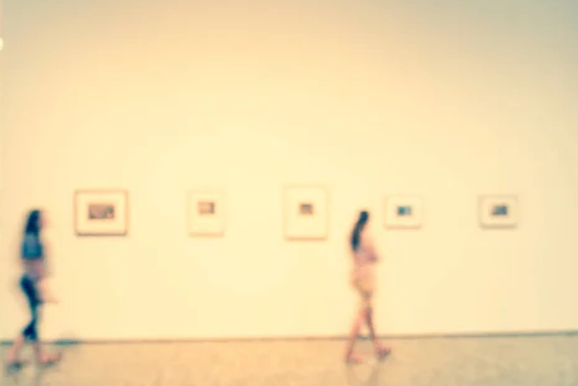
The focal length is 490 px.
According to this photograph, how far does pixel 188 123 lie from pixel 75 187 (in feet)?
7.03

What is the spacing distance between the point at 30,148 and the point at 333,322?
5818mm

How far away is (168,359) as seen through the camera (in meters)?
7.01

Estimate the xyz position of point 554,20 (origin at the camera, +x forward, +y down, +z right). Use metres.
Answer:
(8.98, -3.07, 4.73)

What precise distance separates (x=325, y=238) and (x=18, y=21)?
6263 millimetres

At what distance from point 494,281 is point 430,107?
322 centimetres

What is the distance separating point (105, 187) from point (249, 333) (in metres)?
3.43

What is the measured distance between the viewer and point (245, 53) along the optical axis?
8280mm

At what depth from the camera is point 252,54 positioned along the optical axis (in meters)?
8.29

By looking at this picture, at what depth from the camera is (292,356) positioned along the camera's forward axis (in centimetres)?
725

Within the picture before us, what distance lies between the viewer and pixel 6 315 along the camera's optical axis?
7683 millimetres

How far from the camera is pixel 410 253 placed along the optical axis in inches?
335

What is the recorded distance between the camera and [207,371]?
255 inches

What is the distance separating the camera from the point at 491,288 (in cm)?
865

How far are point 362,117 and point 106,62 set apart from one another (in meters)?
4.42

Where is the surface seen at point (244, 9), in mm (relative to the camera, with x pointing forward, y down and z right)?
(8308, -3127, -763)

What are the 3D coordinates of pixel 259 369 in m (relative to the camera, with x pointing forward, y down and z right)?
(6.62, 2.40, -0.41)

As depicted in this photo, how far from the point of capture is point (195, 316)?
8.04 m
